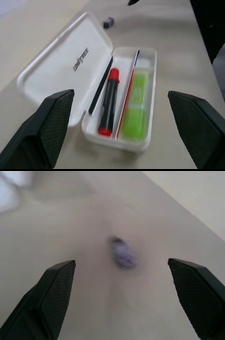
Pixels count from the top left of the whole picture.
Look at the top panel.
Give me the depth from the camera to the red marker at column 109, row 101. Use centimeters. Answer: 20.1 centimeters
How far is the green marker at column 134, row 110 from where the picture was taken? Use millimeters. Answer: 189 millimeters
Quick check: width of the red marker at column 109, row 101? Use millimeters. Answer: 18 millimeters
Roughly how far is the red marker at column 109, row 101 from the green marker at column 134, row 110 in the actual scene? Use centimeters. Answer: 3.8 centimeters
